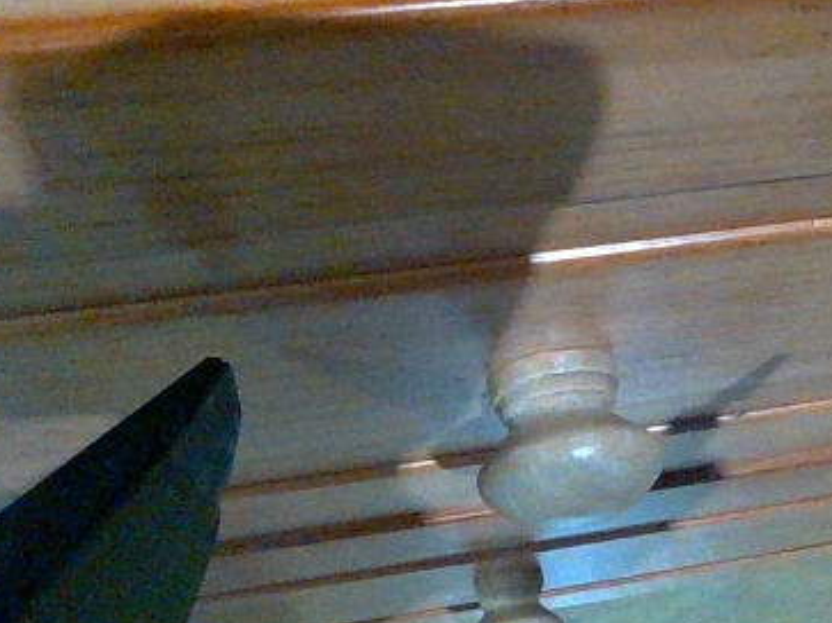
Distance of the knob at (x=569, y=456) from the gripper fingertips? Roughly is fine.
0.01 metres
